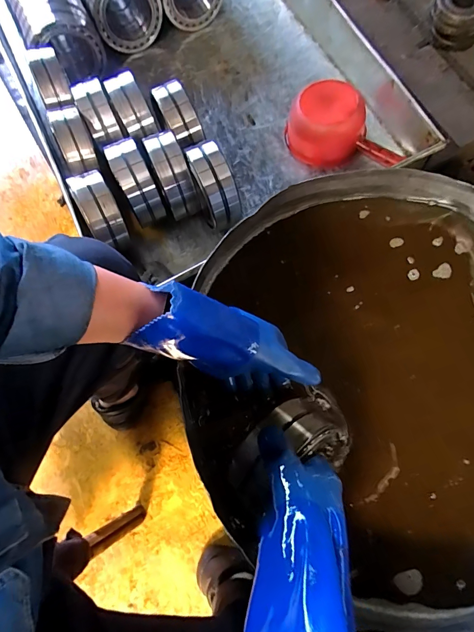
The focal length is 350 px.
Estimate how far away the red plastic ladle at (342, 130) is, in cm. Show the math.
Edges: (292, 156), (404, 156)
Actual span ≈ 22.2 cm
Apparent span = 404 − 292 = 112 px
Distance = focal length × actual span ÷ apparent span = 350 × 22.2 ÷ 112 = 69.4 cm
